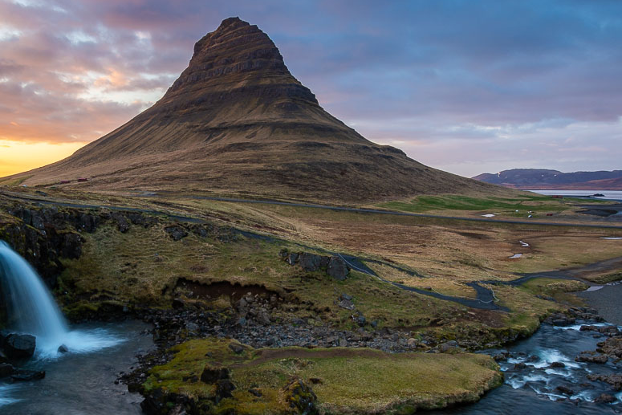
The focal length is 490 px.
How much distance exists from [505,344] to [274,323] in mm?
20779

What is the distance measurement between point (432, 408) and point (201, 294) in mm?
28272

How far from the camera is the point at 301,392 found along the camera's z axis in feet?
100.0

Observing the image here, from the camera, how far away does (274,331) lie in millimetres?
45046

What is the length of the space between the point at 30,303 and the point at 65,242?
14.2 m

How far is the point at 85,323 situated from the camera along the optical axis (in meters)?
44.9

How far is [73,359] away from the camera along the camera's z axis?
117 ft

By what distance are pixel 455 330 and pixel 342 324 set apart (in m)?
10.3

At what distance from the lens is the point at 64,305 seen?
45947 millimetres

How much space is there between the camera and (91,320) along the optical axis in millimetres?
45819

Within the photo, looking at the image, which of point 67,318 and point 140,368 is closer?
point 140,368

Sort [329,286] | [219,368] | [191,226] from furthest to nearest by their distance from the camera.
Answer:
[191,226] → [329,286] → [219,368]

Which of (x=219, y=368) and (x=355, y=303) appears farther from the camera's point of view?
(x=355, y=303)

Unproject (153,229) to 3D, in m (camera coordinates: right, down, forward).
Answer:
(-22.00, 3.17, 65.45)

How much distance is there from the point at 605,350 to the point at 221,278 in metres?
35.6

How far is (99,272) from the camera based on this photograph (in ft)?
176

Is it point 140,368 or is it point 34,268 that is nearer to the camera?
point 140,368

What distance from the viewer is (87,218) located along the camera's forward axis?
61357mm

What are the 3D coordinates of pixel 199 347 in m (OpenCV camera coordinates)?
(-9.17, 11.50, 38.19)

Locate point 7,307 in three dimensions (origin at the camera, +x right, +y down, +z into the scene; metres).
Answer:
(-27.37, 8.97, 39.38)

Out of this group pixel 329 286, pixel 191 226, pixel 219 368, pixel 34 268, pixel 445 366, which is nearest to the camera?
pixel 219 368

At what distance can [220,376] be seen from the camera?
31.6 m

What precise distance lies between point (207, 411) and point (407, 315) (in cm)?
2777
